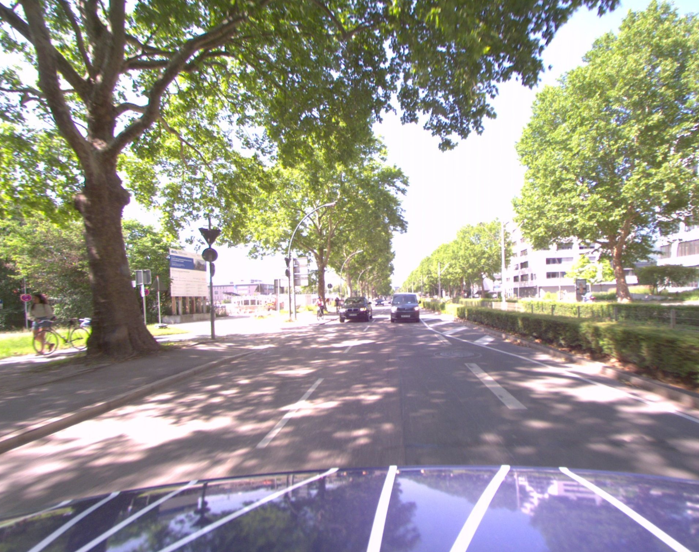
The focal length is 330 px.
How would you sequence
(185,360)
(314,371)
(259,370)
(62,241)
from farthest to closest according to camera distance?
(62,241) → (185,360) → (259,370) → (314,371)

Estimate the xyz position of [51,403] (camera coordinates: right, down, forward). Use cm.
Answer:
(-487, 214, 611)

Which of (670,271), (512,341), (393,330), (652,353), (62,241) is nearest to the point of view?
(652,353)

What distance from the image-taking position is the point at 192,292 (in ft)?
112

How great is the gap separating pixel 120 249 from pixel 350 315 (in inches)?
528

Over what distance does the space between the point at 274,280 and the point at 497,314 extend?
82.3ft

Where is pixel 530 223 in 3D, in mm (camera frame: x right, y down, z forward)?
(18293, -5230, 31530)

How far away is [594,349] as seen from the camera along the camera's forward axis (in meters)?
6.54

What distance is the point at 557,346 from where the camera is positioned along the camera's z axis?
328 inches

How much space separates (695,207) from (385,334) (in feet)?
109

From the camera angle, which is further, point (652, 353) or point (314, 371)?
point (314, 371)

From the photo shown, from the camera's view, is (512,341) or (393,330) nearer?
(512,341)

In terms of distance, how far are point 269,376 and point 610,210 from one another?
104 ft

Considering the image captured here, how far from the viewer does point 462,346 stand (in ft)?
33.4

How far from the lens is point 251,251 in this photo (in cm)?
3072

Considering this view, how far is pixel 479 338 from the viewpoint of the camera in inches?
464

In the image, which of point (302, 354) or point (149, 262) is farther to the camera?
point (149, 262)

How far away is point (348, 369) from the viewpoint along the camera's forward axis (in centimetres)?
776

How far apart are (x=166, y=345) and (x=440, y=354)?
9887mm

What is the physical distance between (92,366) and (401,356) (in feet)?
24.9

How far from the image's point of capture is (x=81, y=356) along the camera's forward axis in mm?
10608

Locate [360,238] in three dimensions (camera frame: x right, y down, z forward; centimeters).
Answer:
(162, -410, 3795)

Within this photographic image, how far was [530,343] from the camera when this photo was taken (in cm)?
942
